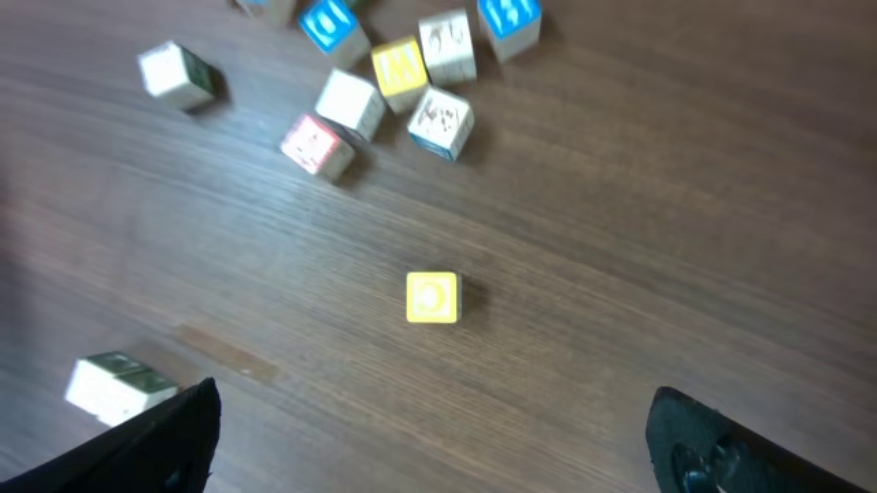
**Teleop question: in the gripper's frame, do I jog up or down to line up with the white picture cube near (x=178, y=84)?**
It's up.

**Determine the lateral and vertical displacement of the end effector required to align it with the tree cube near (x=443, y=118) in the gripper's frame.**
It's 0.4 centimeters to the right and 2.9 centimeters up.

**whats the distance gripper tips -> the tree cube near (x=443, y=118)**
21.0 centimeters in a straight line.

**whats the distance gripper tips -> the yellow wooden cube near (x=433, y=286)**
17.1 centimeters in a straight line.

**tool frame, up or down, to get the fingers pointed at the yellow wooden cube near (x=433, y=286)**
Go down.

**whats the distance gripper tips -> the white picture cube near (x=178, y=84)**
31.4 centimeters in a straight line.

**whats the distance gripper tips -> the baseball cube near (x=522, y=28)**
25.1 centimeters in a straight line.

